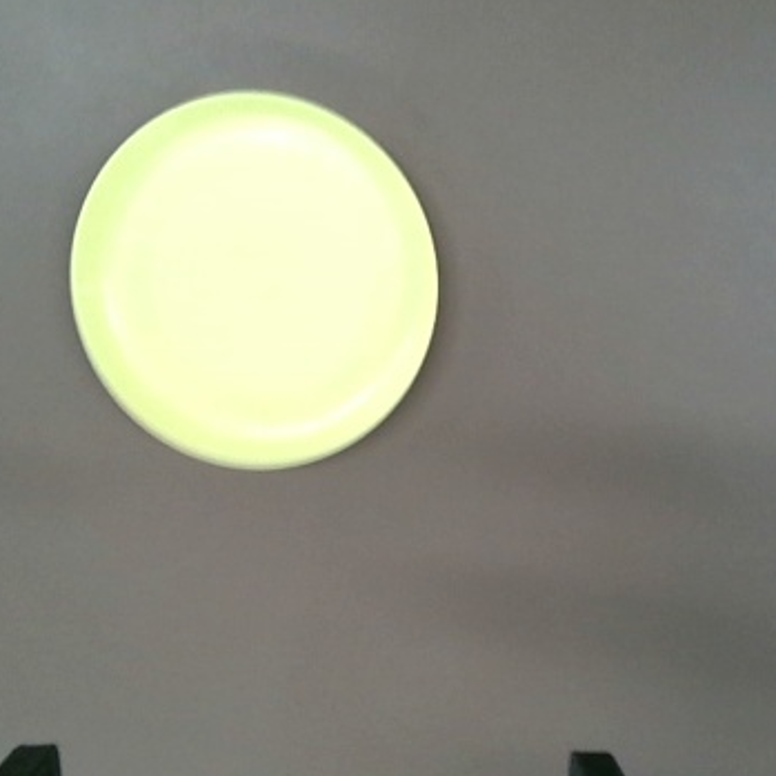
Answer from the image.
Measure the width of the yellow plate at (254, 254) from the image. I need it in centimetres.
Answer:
18.4 centimeters.
